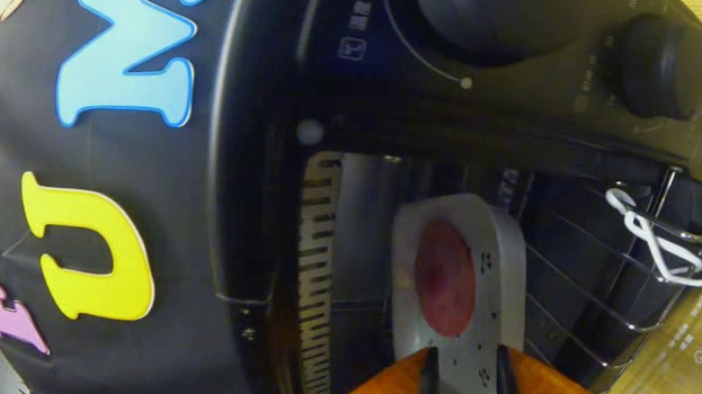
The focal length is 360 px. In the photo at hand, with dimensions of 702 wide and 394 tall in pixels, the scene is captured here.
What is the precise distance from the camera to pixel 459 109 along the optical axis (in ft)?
0.25

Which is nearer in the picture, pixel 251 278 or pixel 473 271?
pixel 251 278

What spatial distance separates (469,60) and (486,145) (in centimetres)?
2.5

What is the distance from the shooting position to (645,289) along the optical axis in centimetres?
10.8

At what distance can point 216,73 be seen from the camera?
6.5cm

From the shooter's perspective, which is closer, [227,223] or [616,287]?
[227,223]

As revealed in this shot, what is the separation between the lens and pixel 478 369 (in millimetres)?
172

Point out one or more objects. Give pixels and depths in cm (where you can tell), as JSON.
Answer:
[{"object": "open toaster oven", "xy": [370, 128], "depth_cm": 7.4}, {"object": "rack", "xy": [585, 276]}]

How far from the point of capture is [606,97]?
0.257ft

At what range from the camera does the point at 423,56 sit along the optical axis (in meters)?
0.07

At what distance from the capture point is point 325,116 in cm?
7.2

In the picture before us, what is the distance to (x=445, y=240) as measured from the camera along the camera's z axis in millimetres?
212

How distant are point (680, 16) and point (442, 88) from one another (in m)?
0.10

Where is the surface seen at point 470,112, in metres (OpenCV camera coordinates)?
(0.026, -0.022, 0.076)

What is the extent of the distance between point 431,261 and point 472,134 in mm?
168

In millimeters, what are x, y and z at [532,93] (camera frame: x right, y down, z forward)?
(41, -29, 75)

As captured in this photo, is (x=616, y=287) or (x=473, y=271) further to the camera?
(x=473, y=271)

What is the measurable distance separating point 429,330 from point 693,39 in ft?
0.80
